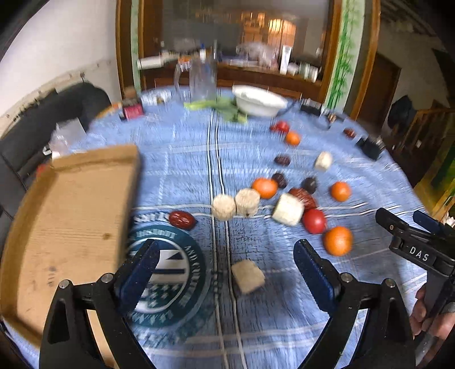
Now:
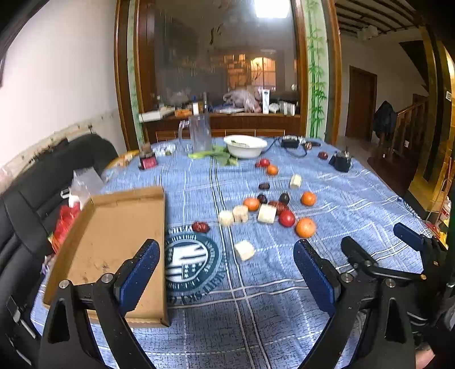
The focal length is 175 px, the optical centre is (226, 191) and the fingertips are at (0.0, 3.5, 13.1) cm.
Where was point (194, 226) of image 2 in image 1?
[173, 217]
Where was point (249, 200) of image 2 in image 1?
[262, 181]
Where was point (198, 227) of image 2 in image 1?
[177, 221]
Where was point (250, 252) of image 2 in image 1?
[257, 283]
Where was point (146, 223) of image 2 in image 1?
[106, 201]
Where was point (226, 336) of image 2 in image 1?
out of view
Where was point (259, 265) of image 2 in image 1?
[268, 302]
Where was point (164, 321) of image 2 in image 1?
out of view
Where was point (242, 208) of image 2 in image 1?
[251, 195]
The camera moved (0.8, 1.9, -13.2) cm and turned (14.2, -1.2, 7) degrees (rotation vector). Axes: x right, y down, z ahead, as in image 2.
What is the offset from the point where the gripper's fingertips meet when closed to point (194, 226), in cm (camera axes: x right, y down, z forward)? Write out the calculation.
Same point in image 1: (173, 217)
Lens distortion: small
Without the rotation = (173, 217) rotated by (-14.2, 1.2, -7) degrees = (180, 270)
Shift in y = 270 - 226 = 44 px
Pixels from centre = 270 - 191 = 79 px
Depth = (focal length × move down - pixels from centre × move ahead) / shift = (175 × 1.9 - 79 × (-13.2)) / 44 = (332.5 - (-1042.8)) / 44 = 1375.3 / 44 = 31.3 cm
Right of the camera ≈ -5.8 cm
Down from the camera ≈ 6.4 cm
From the fingertips = (right, down, depth) - fingertips = (-5.8, 6.4, 31.3) - (0.0, 3.5, 13.1) = (-5.8, 2.9, 18.2) cm
Between the fingers? no
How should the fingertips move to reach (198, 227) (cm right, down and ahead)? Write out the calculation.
Same point in image 1: (177, 221)
Lens distortion: small
Without the rotation = (177, 221) rotated by (-14.2, 1.2, -7) degrees = (184, 274)
Shift in y = 274 - 227 = 47 px
Pixels from centre = 274 - 191 = 83 px
Depth = (focal length × move down - pixels from centre × move ahead) / shift = (175 × 1.9 - 83 × (-13.2)) / 47 = (332.5 - (-1095.6)) / 47 = 1428.1 / 47 = 30.4 cm
Right of the camera ≈ -5.1 cm
Down from the camera ≈ 6.5 cm
From the fingertips = (right, down, depth) - fingertips = (-5.1, 6.5, 30.4) - (0.0, 3.5, 13.1) = (-5.1, 3.0, 17.3) cm
Between the fingers? no
